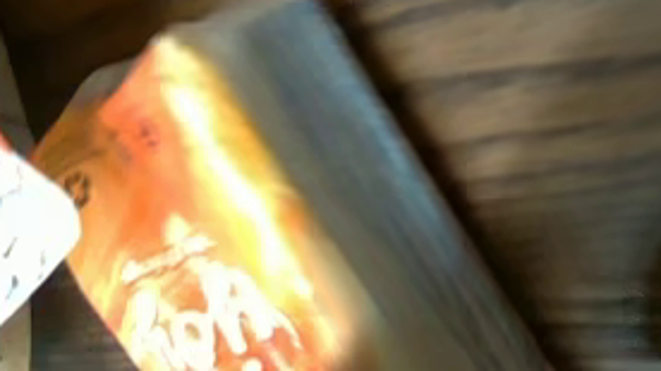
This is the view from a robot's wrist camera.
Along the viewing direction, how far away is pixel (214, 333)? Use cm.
around 10.3 centimetres

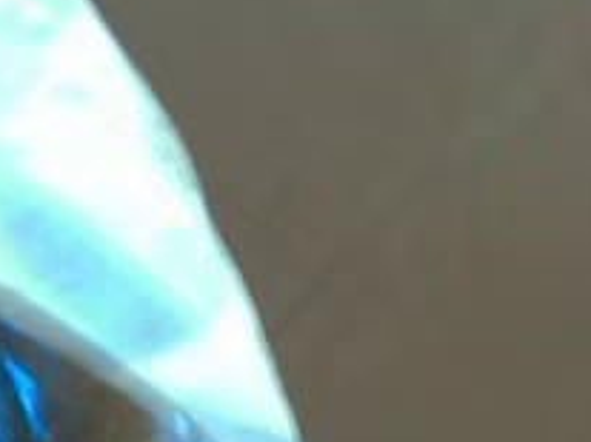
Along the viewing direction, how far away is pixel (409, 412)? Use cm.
around 33.7 centimetres

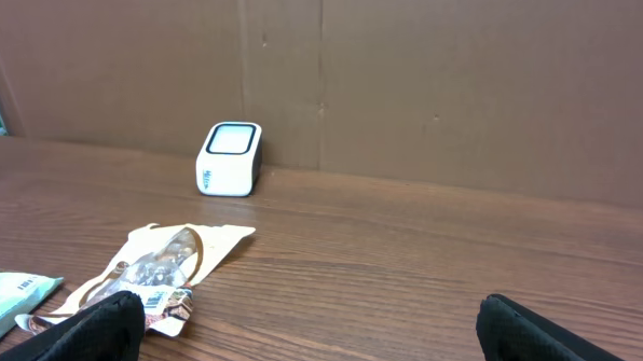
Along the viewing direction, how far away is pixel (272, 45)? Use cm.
around 59.4 centimetres

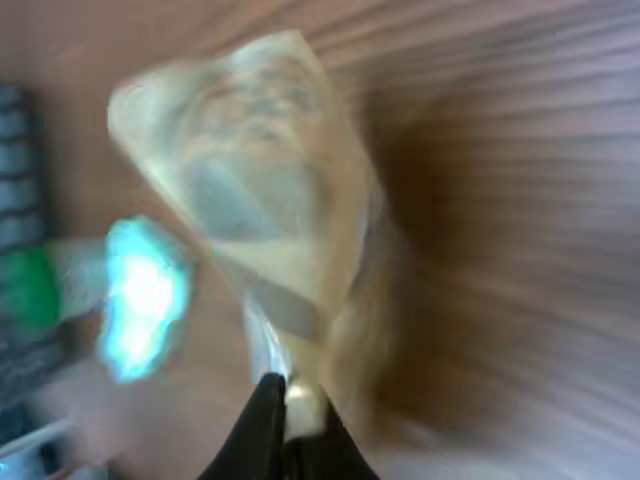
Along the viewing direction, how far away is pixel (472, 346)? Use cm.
around 18.4 centimetres

